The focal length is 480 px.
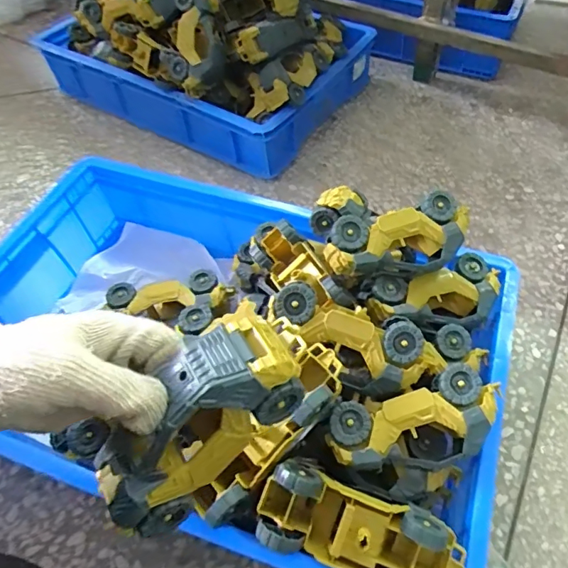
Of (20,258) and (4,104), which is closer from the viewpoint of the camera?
(20,258)

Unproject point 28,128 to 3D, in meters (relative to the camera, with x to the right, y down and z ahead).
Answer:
(-0.526, -0.330, 1.054)

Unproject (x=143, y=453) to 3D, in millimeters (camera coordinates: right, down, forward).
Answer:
(-90, 110, 340)

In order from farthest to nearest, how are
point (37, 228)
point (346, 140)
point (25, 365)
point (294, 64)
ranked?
point (346, 140) → point (294, 64) → point (37, 228) → point (25, 365)

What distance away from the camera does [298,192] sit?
2.812ft

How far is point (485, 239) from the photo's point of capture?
75.5 centimetres

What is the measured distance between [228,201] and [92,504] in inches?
15.85

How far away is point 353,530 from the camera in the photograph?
0.41 m

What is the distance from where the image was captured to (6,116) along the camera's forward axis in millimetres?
1095

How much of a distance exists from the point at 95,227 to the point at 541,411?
692 mm

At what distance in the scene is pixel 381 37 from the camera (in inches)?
38.77

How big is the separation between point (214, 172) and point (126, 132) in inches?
8.96

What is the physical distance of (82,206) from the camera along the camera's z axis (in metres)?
0.75

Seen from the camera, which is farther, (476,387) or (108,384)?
(476,387)

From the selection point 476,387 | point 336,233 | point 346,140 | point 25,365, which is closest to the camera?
point 25,365

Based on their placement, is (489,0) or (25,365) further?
(489,0)

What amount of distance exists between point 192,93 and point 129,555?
0.68 m

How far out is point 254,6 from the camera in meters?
0.86

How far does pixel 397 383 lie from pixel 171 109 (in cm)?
69.4

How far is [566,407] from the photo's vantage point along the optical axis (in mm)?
599

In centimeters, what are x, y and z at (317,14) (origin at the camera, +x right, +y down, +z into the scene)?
(6.9, -54.3, 93.1)

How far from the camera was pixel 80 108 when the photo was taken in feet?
3.50

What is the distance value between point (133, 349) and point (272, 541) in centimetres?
20.0
